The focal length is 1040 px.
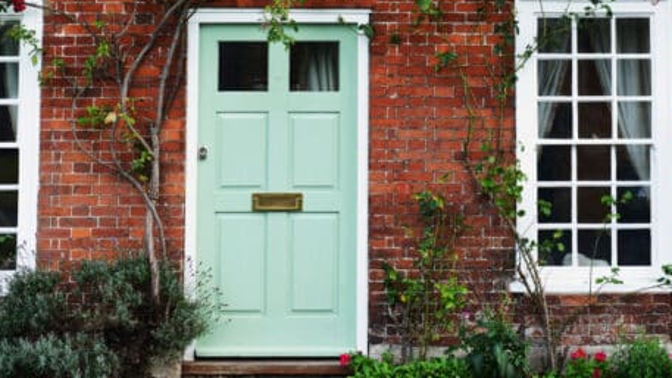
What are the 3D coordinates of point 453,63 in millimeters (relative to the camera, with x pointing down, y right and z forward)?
(-931, 874, 7789)

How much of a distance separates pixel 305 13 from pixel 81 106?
180 centimetres

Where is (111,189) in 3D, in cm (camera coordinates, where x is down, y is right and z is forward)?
(0, -166, 764)

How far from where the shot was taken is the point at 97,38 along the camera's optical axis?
762 cm

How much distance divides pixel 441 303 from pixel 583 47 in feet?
7.40

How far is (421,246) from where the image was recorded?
7.62 meters

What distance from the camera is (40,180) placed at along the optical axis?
7.60 metres

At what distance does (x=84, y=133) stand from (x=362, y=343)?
101 inches

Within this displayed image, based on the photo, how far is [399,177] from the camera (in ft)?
25.4

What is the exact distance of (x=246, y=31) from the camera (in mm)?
7803

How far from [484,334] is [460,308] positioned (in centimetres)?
31

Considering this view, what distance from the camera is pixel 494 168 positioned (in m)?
7.65

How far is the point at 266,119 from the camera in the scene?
307 inches

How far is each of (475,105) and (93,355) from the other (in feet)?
10.8

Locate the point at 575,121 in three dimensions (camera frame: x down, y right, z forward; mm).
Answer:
(-510, 1800, 7938)

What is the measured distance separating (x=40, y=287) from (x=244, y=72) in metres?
2.18

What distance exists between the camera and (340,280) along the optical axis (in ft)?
25.6

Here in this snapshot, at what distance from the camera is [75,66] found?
7.64 meters
